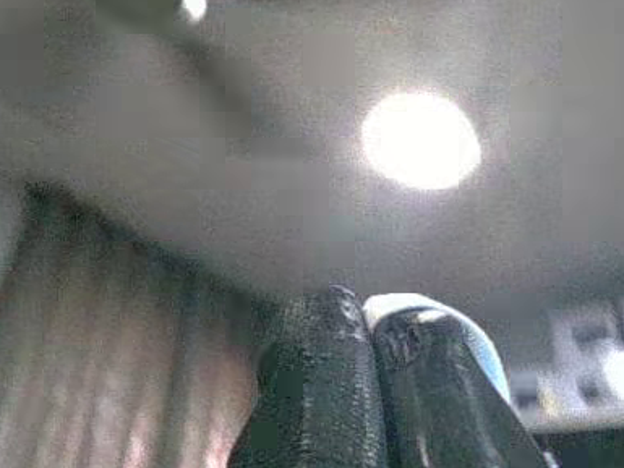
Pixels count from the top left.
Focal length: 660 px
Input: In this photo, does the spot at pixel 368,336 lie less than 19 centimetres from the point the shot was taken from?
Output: Yes
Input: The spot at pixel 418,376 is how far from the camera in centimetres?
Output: 7
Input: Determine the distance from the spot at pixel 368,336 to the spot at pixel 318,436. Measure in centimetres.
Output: 2
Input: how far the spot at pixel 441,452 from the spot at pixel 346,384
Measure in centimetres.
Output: 1
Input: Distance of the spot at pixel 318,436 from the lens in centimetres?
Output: 6
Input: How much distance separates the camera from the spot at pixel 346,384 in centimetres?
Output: 7
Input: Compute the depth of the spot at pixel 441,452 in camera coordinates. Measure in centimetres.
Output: 6
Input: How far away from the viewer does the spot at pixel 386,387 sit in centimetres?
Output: 7
